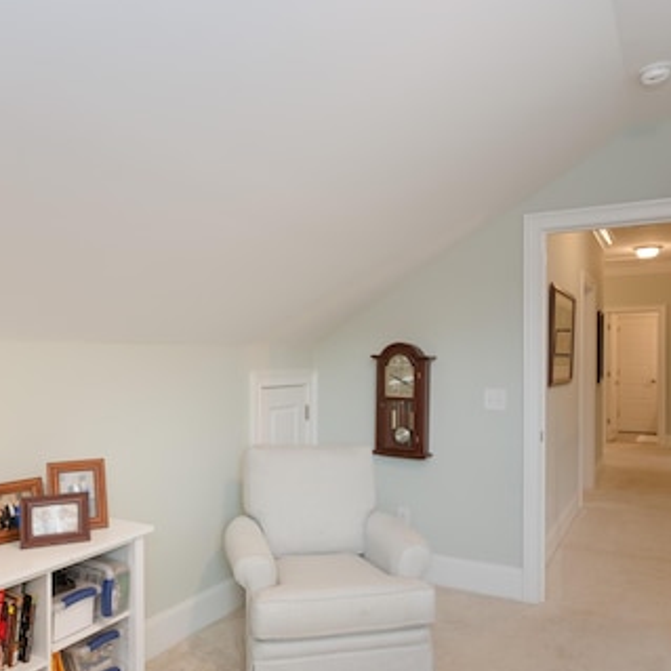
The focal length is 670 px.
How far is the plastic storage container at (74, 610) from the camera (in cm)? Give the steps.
Edges: (95, 587), (53, 640)
True size ≈ 20.5 cm
Size in the image = sqrt((95 - 53)^2 + (640 - 587)^2) = 68 px
Distance = focal length * true size / size in the image = 670 * 20.5 / 68 = 202.0 cm
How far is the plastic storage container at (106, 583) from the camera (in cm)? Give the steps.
Edges: (102, 556), (102, 617)
True size ≈ 19.6 cm
Size in the image = 617 - 556 = 61 px
Distance = focal length * true size / size in the image = 670 * 19.6 / 61 = 215.3 cm
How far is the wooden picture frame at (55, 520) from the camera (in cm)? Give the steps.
Edges: (20, 520), (90, 520)
True size ≈ 21.4 cm
Size in the image = 90 - 20 = 70 px
Distance = focal length * true size / size in the image = 670 * 21.4 / 70 = 204.8 cm
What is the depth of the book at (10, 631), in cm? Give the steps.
Edges: (14, 587), (8, 666)
True size ≈ 22.4 cm
Size in the image = sqrt((14 - 8)^2 + (666 - 587)^2) = 79 px
Distance = focal length * true size / size in the image = 670 * 22.4 / 79 = 190.0 cm
